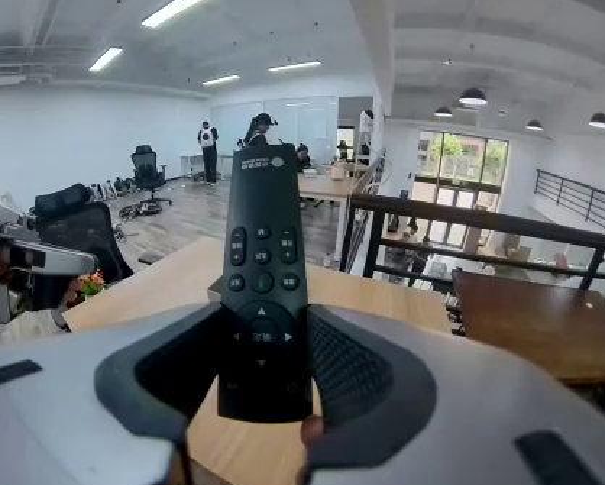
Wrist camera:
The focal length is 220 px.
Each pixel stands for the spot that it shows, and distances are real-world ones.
distance the spot at pixel <317, 262> to the spot at pixel <207, 200>: 2.89 m
the black remote control seen at <264, 256> depth (from camera): 0.11 m
farther item, the spot at pixel <419, 93> vs the spot at pixel <317, 262>: the spot at pixel <419, 93>
the spot at pixel <403, 146> camera distance: 5.83 m
the spot at pixel <285, 301> z distance from camera: 0.11 m
dist the spot at pixel <285, 301> to the spot at pixel <419, 93>: 7.15 m
deeper object, the spot at pixel <207, 200> vs the spot at pixel <319, 155>: the spot at pixel <319, 155>
